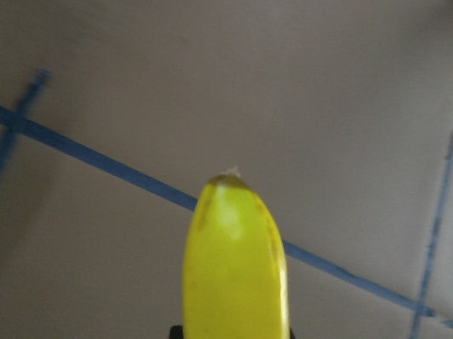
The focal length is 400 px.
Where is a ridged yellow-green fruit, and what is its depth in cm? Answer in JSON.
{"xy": [234, 272], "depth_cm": 14.6}
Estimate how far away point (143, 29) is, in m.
0.288
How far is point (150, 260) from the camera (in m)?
0.284
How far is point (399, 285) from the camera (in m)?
0.394
